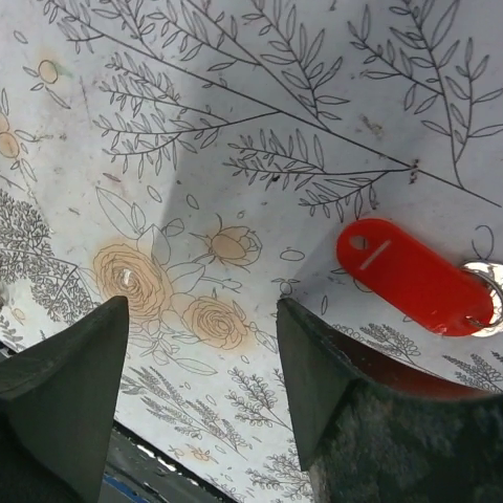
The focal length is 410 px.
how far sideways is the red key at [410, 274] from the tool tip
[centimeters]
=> right 6.3 centimeters
